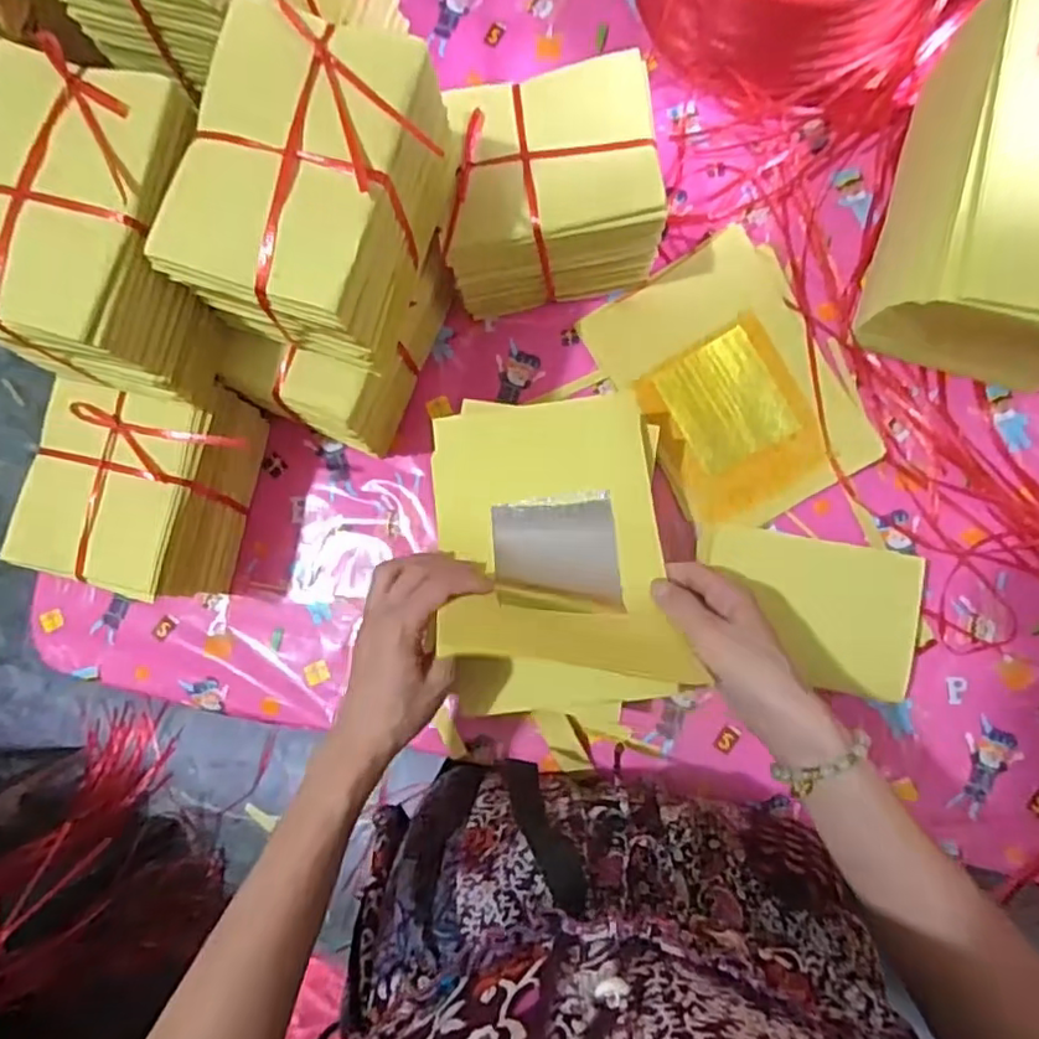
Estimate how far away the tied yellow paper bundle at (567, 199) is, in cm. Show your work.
Edge pixels: (560, 68), (560, 302)
Real size ≈ 18.9 cm
Size in the image = 302 - 68 = 234 px
Focal length ≈ 700 px
Distance from the camera = focal length · real size / size in the image = 700 · 18.9 / 234 = 56.5 cm
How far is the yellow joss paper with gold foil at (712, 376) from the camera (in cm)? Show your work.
Edge pixels: (664, 269), (801, 503)
Real size ≈ 23.4 cm
Size in the image = √((801 - 664)² + (503 - 269)²) = 271 px
Distance from the camera = focal length · real size / size in the image = 700 · 23.4 / 271 = 60.4 cm
